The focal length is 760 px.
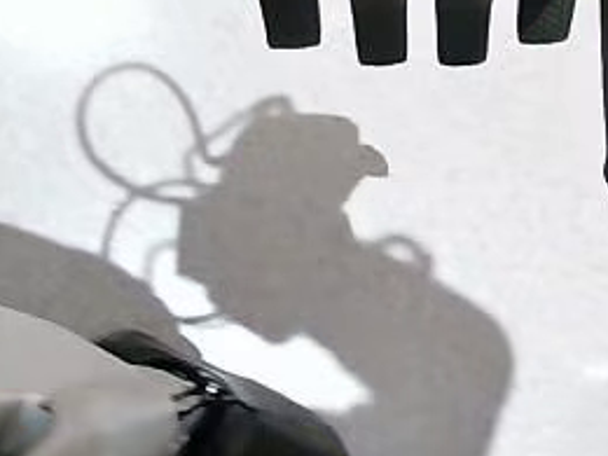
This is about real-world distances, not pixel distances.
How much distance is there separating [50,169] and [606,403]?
1.298 feet

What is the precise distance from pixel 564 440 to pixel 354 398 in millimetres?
143

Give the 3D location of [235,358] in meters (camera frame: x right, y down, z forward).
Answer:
(-0.040, 0.079, 0.498)

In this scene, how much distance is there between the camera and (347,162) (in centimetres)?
52.8

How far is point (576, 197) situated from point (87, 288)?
1.099 feet

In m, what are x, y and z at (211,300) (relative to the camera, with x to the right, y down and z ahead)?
(-0.056, 0.044, 0.503)

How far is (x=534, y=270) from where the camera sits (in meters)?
0.527

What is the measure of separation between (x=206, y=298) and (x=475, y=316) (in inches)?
6.96

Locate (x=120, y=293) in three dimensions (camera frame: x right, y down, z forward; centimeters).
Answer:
(-11.0, 3.8, 49.8)

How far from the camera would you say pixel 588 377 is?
1.697 feet

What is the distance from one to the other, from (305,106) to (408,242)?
119 mm

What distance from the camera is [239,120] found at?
0.525 metres

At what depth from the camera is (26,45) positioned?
52.0 cm

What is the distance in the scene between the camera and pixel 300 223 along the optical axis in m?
0.517

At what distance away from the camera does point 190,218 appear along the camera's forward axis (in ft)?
1.674

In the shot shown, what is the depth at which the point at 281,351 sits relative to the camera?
1.644 ft

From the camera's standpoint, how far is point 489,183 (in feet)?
1.755

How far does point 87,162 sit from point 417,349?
0.801 feet
